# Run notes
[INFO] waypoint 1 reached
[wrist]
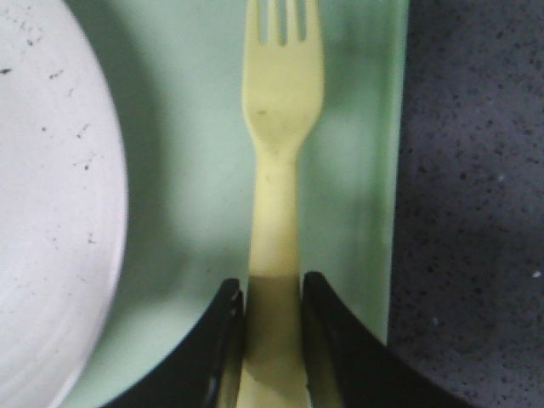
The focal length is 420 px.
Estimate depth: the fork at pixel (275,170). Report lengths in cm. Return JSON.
{"answer_cm": 11.5}
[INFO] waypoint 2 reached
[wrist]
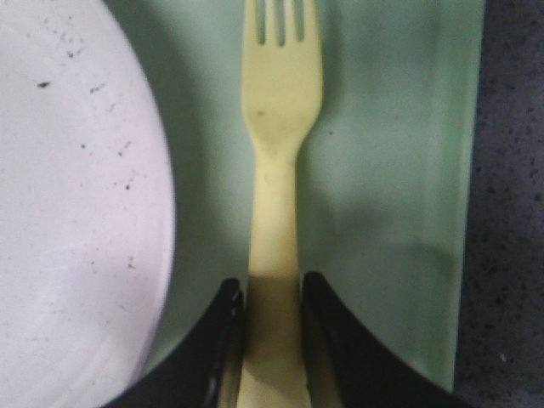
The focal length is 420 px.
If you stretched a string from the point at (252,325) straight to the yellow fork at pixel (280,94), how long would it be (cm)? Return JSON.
{"answer_cm": 6.3}
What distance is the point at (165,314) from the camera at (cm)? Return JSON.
{"answer_cm": 13.8}
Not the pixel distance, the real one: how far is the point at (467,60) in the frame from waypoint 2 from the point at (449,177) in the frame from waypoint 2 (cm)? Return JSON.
{"answer_cm": 3.5}
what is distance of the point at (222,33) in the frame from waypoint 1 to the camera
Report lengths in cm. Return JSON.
{"answer_cm": 14.6}
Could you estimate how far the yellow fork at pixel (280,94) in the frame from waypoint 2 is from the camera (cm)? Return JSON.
{"answer_cm": 11.9}
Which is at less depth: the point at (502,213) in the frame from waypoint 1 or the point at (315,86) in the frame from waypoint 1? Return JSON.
{"answer": "point at (315,86) in the frame from waypoint 1"}
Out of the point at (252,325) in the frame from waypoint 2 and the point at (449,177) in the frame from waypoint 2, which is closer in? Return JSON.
{"answer": "point at (252,325) in the frame from waypoint 2"}
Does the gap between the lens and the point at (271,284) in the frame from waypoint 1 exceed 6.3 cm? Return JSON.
{"answer": true}
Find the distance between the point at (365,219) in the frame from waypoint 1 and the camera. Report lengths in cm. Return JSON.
{"answer_cm": 14.4}
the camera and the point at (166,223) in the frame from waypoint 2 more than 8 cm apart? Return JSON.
{"answer": true}
